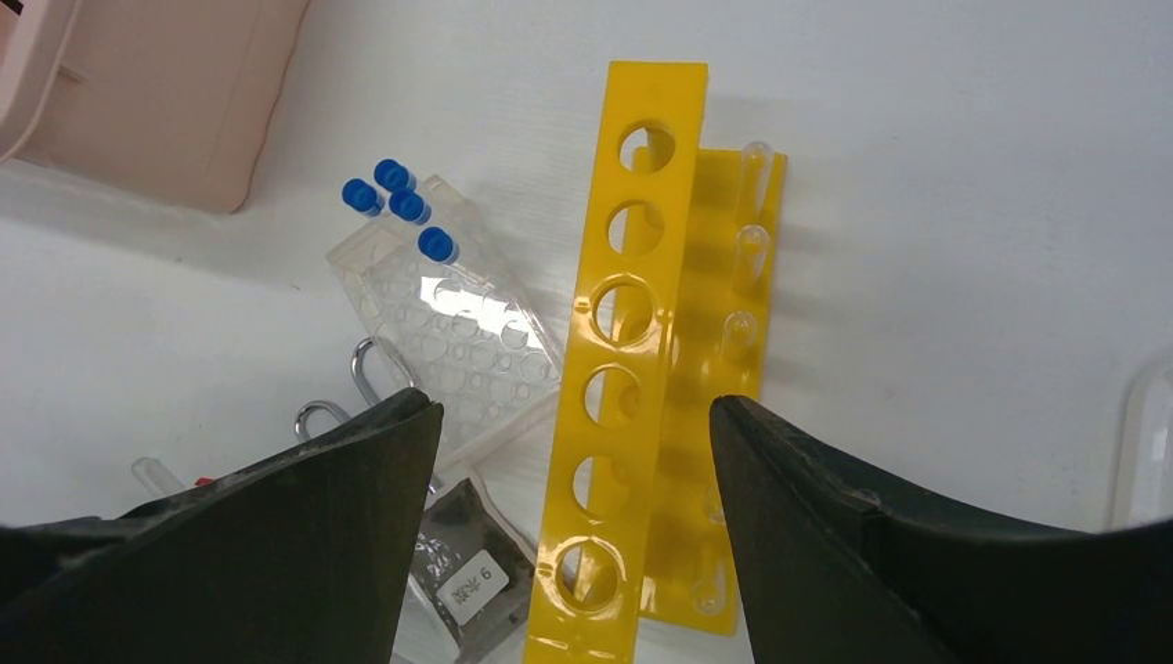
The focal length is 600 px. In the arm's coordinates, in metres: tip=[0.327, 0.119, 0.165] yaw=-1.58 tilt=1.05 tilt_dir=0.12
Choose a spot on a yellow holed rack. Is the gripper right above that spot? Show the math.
Yellow holed rack: at (632, 542)
Going straight down, the gripper lands at: (616, 409)
Offset right in the picture ~ 0.006 m
Offset up in the picture ~ -0.046 m
Picture right, in the arm's axes = (cos(yaw), sin(yaw)) = (cos(-1.58), sin(-1.58)) = (-0.009, -1.000)
Picture up, in the arm's axes = (-sin(yaw), cos(yaw)) = (1.000, -0.009)
Move = offset right * picture right + offset up * picture up = 0.006 * (-0.009, -1.000) + (-0.046) * (1.000, -0.009) = (-0.046, -0.006) m
New position = tip + move = (0.327, 0.119) + (-0.046, -0.006) = (0.281, 0.113) m
Length of the move = sqrt((-0.046)**2 + (-0.006)**2) = 0.046 m
Lined up (within 0.02 m)? 0.046 >= 0.02, so no
